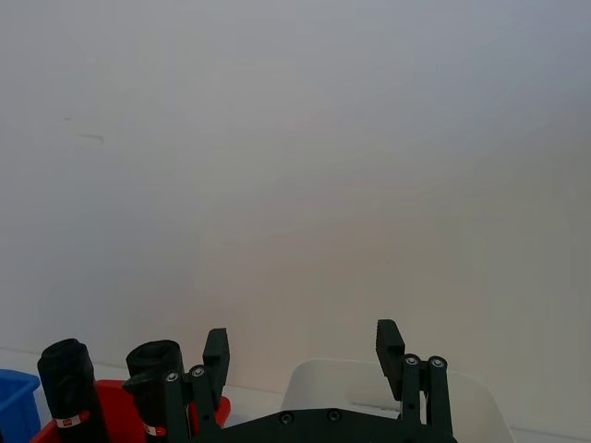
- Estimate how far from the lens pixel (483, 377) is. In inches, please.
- 16.8 inches, roughly.
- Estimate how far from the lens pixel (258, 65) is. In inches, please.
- 15.2 inches, roughly.
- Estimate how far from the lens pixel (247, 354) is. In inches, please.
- 19.7 inches, roughly.
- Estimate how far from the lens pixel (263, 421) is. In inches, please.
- 4.4 inches, roughly.
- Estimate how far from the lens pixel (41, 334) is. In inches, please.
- 23.0 inches, roughly.
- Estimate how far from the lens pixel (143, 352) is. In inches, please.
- 13.3 inches, roughly.
